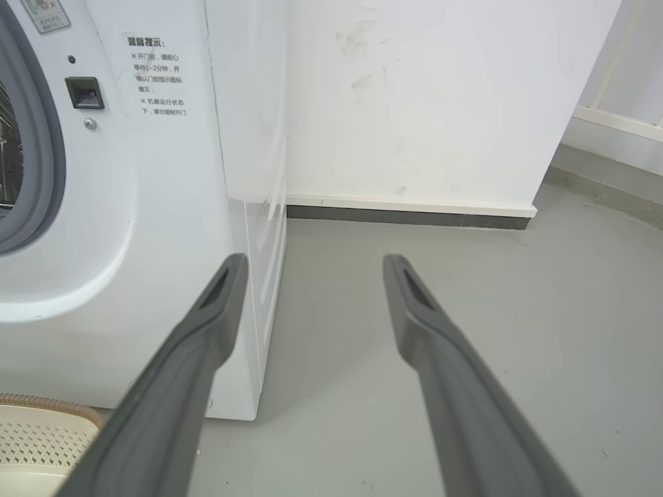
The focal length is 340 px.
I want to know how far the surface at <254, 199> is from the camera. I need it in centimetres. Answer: I'd say 38.8 cm.
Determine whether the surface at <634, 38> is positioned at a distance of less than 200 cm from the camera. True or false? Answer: true
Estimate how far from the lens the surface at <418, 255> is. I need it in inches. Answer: 35.0 in.
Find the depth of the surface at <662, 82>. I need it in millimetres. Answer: The camera is 1114 mm from the surface at <662, 82>.
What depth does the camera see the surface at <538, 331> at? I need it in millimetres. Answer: It's 707 mm away.
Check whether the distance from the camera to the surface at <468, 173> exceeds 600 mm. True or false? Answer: true
